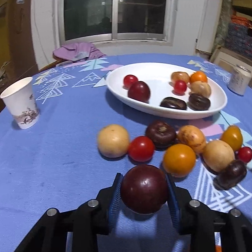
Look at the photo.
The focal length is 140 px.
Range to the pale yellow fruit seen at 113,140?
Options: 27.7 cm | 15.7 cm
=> 15.7 cm
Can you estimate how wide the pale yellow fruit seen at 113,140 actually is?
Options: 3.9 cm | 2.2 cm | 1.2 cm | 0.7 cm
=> 3.9 cm
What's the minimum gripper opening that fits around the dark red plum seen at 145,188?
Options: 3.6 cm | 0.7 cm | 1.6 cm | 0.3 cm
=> 3.6 cm
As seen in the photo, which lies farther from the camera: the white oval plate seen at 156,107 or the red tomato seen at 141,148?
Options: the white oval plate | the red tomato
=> the white oval plate
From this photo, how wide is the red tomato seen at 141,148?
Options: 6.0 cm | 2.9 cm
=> 2.9 cm
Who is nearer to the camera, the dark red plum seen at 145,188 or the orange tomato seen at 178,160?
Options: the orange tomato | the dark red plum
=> the dark red plum
